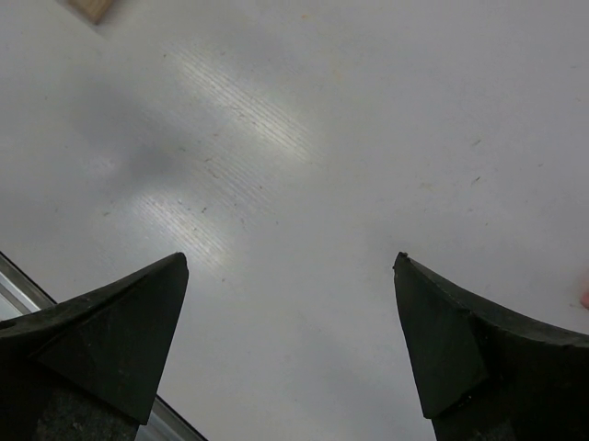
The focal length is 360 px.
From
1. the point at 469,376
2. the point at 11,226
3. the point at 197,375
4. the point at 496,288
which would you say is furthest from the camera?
the point at 11,226

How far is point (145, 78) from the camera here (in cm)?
38.5

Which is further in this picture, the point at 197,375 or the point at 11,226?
the point at 11,226

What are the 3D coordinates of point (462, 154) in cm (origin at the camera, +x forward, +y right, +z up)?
(34.9, 15.6, 6.2)

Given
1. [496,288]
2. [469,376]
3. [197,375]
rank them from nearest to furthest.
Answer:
[469,376]
[496,288]
[197,375]

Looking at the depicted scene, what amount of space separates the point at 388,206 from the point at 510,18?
0.712 ft

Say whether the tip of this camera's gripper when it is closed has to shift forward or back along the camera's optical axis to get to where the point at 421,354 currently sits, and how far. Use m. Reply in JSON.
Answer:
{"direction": "back", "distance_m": 0.034}

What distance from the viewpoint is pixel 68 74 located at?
39.5 centimetres

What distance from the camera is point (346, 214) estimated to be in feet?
1.176

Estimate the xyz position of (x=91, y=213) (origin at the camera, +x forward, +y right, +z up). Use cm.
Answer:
(38.7, -22.6, 0.5)

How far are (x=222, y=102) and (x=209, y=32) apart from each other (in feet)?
0.254

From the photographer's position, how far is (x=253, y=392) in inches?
14.25

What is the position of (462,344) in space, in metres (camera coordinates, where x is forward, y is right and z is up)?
(0.085, 0.038, -0.030)

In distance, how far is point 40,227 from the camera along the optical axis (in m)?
0.392

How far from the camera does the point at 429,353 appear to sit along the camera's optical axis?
0.354 ft

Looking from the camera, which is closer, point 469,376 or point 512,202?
point 469,376

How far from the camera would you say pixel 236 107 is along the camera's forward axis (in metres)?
0.374

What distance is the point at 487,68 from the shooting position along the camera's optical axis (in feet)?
1.144

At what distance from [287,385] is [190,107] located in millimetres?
303

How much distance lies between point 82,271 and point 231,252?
167mm

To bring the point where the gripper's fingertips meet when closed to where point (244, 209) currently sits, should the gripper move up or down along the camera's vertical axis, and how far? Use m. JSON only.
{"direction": "up", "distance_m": 0.027}

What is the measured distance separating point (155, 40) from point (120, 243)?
0.221 meters

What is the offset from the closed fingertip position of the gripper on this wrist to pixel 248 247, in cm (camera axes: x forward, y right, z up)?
(21.8, -4.8, -1.1)

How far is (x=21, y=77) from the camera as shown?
0.401 metres

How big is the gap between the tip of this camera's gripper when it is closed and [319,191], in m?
0.219

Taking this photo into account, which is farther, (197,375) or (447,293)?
(197,375)

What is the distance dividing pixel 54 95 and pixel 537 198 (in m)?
0.515
